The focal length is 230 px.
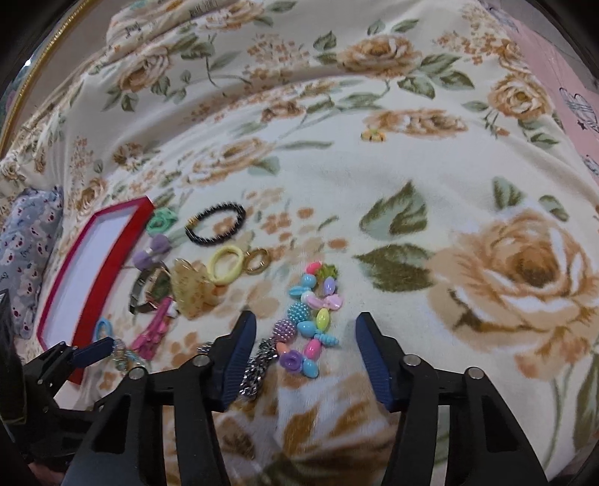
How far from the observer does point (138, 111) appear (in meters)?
0.386

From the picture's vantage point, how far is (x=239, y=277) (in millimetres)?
173

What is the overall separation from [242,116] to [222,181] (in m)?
0.226

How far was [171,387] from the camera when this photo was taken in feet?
0.209

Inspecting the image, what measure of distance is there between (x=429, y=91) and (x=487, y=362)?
1.567 feet

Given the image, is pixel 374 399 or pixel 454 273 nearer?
pixel 374 399

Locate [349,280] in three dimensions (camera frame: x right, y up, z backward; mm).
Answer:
(29, -15, -144)

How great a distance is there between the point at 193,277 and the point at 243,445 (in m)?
0.119

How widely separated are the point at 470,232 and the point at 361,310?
105mm

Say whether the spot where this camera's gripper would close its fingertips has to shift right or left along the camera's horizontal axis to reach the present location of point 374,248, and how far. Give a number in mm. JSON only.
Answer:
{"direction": "right", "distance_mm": 48}

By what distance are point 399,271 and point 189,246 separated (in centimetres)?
19.6

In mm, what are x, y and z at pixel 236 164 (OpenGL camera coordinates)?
(-90, 122, -281)

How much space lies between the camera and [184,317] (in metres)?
0.162

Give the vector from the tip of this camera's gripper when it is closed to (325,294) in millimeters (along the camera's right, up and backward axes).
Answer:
(12, 13, -12)

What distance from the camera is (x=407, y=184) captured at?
0.597 feet

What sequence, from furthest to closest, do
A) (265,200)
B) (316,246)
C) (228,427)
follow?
(265,200) > (316,246) > (228,427)

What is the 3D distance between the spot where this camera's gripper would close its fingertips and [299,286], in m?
0.026

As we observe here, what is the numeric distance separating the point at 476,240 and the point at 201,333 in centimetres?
21.3

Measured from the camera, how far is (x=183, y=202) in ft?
0.898

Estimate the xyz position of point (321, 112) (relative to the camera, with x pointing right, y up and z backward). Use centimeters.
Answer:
(2.9, 24.0, -32.9)

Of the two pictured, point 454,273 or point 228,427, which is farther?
point 454,273

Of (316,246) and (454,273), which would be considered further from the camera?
(316,246)

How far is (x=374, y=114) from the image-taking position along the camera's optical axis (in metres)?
0.289

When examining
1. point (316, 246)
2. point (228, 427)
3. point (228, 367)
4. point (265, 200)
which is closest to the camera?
point (228, 367)

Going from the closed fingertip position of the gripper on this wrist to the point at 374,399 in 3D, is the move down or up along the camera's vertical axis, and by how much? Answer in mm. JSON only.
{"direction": "down", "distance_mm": 34}

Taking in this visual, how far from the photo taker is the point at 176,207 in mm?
273

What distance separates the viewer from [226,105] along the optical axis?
430 mm
